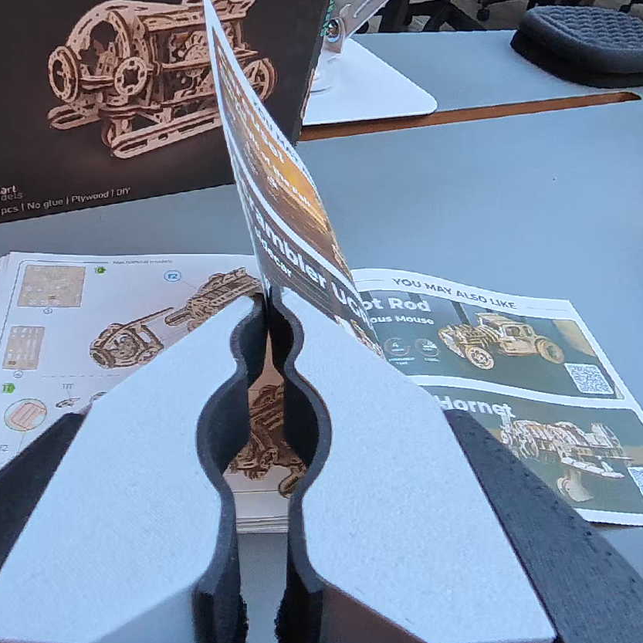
Estimate depth: the spot at pixel x=410, y=408. -> about 9.7 centimetres
What's the length of the vector from the spot at pixel x=512, y=82 to the spot at pixel x=368, y=275? -> about 39.3 centimetres
Is the spot at pixel x=17, y=31 less than 60 centimetres away from where the picture was taken? -> yes
The spot at pixel x=20, y=111 and the spot at pixel x=512, y=82: which of them is farther from the lens? -> the spot at pixel x=512, y=82
Say the depth of the spot at pixel x=368, y=275. -> about 33.1 centimetres
What's the distance to the spot at pixel x=158, y=478 from the camera position? -> about 8.2 centimetres
